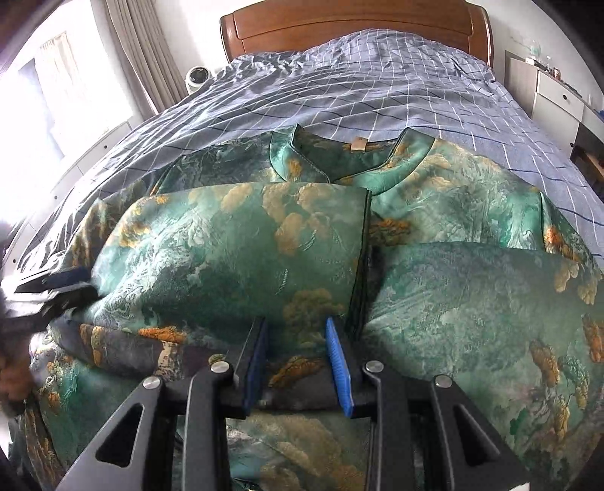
distance from the dark piped hem @ 362,264 to the surface at 154,218 is roughly 15.9 centimetres
The camera's distance to the green brocade robe @ 241,241 comes out to 13.1 centimetres.
The segment joining the checked blanket @ 377,94 and the surface at 415,81 has a length of 29.6 centimetres.
Weighing the checked blanket @ 377,94 against the dark piped hem @ 362,264 for camera distance, the nearer is the dark piped hem.
Going straight from the surface at 125,375 to the green brocade robe @ 241,241 covers 11.4 centimetres.
